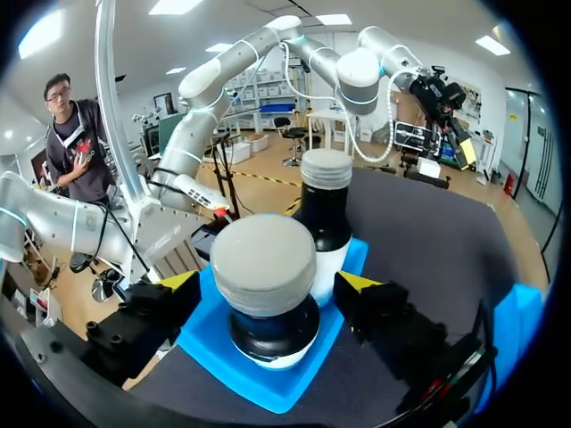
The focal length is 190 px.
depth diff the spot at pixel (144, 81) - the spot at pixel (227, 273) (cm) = 341.5
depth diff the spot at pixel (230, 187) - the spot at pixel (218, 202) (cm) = 92.7
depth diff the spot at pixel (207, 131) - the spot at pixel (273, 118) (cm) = -356.7
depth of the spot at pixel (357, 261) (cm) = 21.9
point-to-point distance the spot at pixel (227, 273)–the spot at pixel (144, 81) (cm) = 626.1
